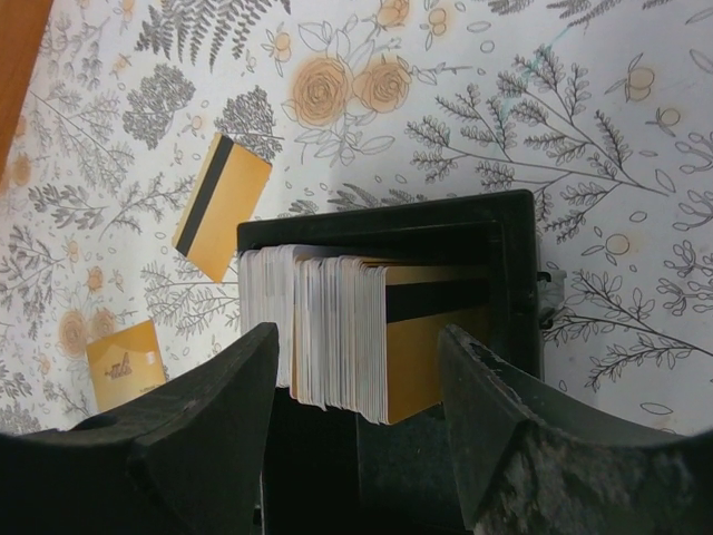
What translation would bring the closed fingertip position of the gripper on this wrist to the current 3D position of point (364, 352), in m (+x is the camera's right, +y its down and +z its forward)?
(0.003, 0.009, 0.015)

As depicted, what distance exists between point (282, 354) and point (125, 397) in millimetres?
244

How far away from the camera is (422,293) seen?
177mm

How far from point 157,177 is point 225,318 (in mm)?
116

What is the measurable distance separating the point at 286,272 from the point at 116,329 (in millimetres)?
249

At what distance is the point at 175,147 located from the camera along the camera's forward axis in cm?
33.3

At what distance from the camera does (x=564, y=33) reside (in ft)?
0.70

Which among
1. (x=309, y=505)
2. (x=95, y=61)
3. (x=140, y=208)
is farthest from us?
(x=95, y=61)

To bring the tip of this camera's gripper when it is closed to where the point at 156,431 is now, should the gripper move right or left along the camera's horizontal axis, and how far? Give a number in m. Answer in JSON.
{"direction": "left", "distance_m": 0.028}

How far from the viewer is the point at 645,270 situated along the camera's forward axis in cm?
19.9

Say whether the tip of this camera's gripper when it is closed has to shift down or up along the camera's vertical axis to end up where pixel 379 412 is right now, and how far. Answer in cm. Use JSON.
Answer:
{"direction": "down", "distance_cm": 2.9}

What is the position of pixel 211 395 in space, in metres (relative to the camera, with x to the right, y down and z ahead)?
(-0.026, 0.023, 0.087)

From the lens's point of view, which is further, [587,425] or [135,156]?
[135,156]

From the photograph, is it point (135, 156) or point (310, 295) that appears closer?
point (310, 295)

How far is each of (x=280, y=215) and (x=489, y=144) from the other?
0.420ft

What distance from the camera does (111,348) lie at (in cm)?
37.0

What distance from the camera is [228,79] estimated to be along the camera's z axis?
1.014 feet

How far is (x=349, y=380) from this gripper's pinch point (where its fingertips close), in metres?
0.03

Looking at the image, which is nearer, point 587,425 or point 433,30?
point 587,425

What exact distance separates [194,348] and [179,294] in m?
0.04

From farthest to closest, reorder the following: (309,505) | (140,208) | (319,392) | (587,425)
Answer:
(140,208)
(309,505)
(319,392)
(587,425)

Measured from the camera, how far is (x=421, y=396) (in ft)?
0.57

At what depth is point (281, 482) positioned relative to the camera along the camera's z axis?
0.712 feet

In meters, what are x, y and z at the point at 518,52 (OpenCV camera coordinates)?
(0.075, -0.100, 0.223)

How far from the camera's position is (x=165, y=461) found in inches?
2.53

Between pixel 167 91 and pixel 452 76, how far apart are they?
20.7 cm

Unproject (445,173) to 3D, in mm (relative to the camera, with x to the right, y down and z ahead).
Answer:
(44, -47, 241)
